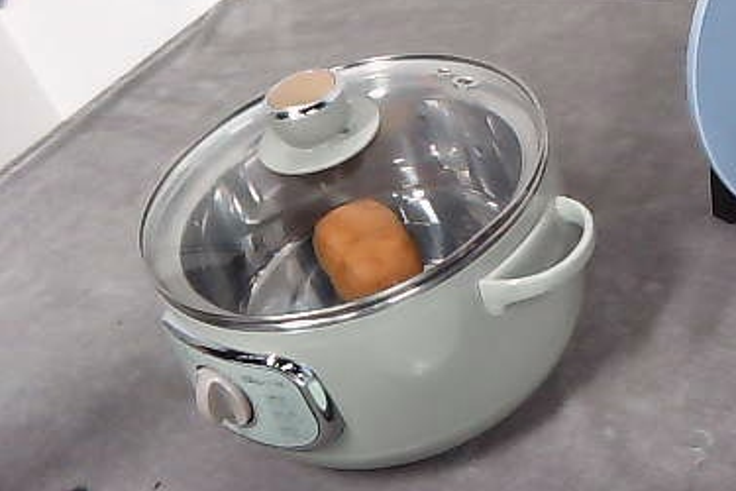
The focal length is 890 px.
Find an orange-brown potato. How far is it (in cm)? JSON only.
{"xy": [364, 246], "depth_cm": 51.8}
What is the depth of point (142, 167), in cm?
85.8
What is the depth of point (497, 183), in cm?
53.3
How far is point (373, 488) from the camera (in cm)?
51.2
